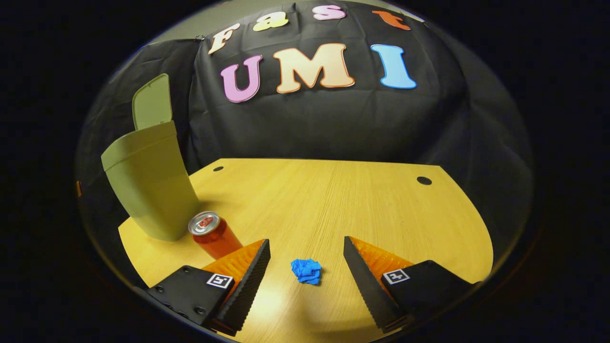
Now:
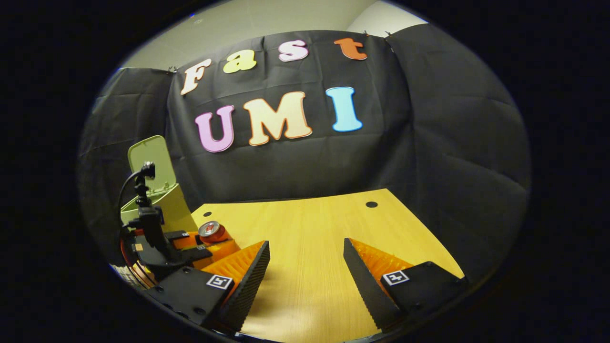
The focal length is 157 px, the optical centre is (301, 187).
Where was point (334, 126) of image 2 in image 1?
[382, 81]
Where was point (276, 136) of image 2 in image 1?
[310, 84]
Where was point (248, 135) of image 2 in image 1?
[276, 83]
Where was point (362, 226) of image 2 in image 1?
[411, 204]
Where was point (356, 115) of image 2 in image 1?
[409, 73]
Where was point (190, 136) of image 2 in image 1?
[214, 89]
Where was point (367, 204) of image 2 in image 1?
[418, 179]
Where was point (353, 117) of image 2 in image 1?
[405, 75]
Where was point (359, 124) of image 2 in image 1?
[412, 83]
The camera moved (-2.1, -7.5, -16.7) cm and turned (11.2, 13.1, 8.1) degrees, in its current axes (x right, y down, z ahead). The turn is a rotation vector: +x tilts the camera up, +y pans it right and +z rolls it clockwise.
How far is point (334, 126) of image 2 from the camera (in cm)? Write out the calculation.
Match in image 1: (382, 81)
Lens distortion: too large to triangulate
Depth by eye ≈ 74.3 cm
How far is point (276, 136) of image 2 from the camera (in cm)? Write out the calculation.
Match in image 1: (310, 84)
Lens distortion: too large to triangulate
Depth by eye ≈ 77.3 cm
